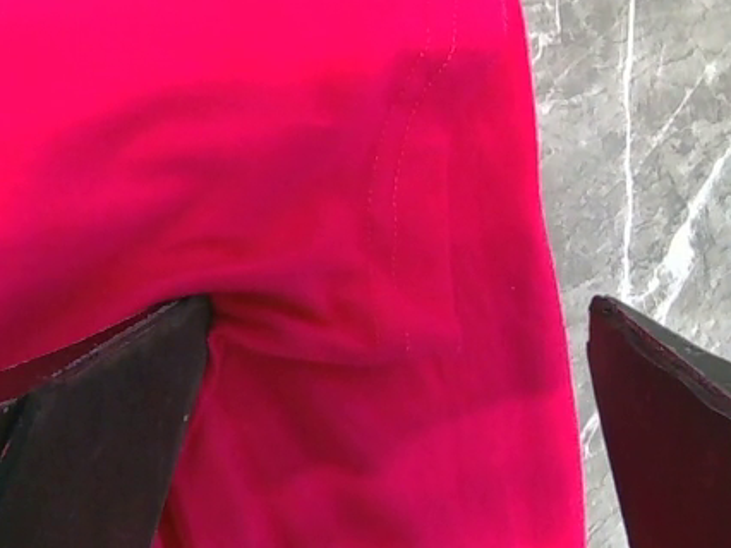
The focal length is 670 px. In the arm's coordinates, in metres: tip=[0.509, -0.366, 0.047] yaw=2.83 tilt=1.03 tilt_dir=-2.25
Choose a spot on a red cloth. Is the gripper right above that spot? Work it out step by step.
Red cloth: at (194, 52)
Going straight down, the gripper lands at: (357, 302)
Error right in the picture ~ -0.041 m
Error up in the picture ~ 0.054 m
Picture right, in the arm's axes = (cos(yaw), sin(yaw)) = (cos(2.83), sin(2.83)) = (-0.952, 0.307)
Picture up, in the arm's axes = (-sin(yaw), cos(yaw)) = (-0.307, -0.952)
Move = error right * picture right + error up * picture up = -0.041 * (-0.952, 0.307) + 0.054 * (-0.307, -0.952) = (0.022, -0.064) m
Goal = tip + move = (0.509, -0.366) + (0.022, -0.064) = (0.531, -0.430) m
Length of the move = sqrt(0.022**2 + (-0.064)**2) = 0.068 m
Lined up (within 0.02 m)? 0.068 >= 0.02, so no
